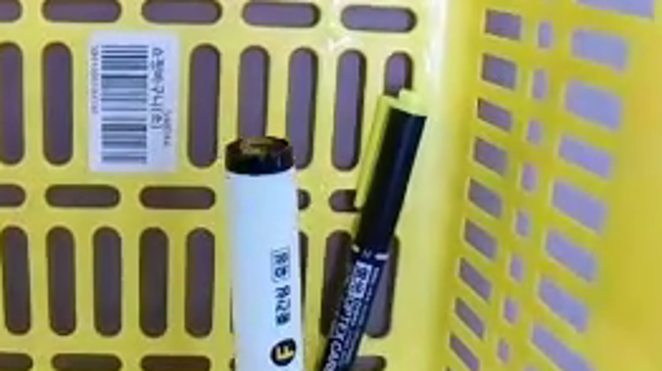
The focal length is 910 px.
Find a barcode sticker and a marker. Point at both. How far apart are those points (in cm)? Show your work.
Barcode sticker: pixel (130, 66), depth ≈ 25.0 cm
Marker: pixel (397, 124), depth ≈ 25.6 cm
Offset in the image plane ≈ 7.8 cm
Depth offset = 25.6 − 25.0 = 0.6 cm
Straight-line distance = √(offset in the image plane² + depth offset²) = √(7.8² + 0.6²) = 7.8 cm
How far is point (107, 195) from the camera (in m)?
0.27
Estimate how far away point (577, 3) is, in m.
0.20
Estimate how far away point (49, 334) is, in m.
0.28
